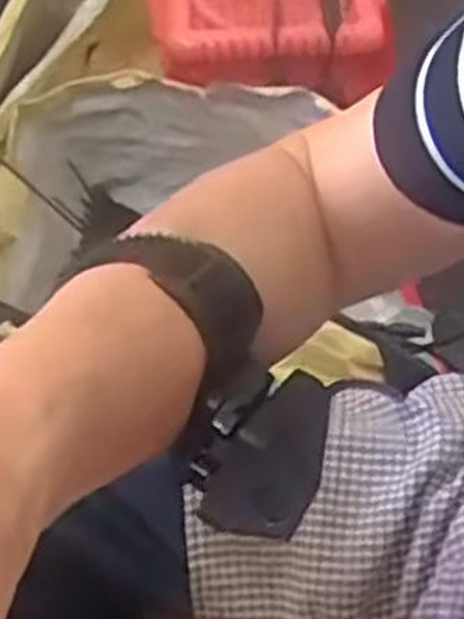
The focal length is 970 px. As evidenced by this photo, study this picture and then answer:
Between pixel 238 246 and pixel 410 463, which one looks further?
pixel 410 463

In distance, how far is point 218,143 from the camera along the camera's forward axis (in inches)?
32.74

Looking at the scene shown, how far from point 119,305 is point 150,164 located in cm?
63.3

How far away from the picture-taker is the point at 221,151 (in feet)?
2.750

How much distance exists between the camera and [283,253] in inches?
13.80

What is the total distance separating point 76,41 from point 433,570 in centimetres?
56.3

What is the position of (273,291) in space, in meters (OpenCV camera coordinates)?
(0.015, -0.007, 0.354)

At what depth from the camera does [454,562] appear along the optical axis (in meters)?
0.502

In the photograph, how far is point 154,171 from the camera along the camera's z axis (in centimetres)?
89.9

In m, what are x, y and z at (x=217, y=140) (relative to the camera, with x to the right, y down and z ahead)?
(-0.012, -0.144, 0.828)

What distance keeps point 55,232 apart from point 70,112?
10.1 cm

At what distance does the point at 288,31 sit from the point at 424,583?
0.704m

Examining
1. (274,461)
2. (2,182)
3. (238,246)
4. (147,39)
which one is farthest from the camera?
(147,39)

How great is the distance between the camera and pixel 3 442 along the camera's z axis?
0.687 ft

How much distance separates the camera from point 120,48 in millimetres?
920

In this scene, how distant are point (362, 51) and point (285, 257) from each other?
2.562ft

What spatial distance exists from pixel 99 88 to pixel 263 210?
49.9 centimetres

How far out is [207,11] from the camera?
3.515 feet

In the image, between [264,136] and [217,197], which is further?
[264,136]

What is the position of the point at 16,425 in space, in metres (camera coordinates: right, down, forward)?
(-0.047, 0.025, 0.213)

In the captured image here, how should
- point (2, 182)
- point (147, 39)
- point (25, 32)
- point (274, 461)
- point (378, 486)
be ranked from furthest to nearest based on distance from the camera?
point (147, 39)
point (25, 32)
point (2, 182)
point (378, 486)
point (274, 461)

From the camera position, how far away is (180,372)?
28.3 cm

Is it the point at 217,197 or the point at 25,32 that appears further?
the point at 25,32
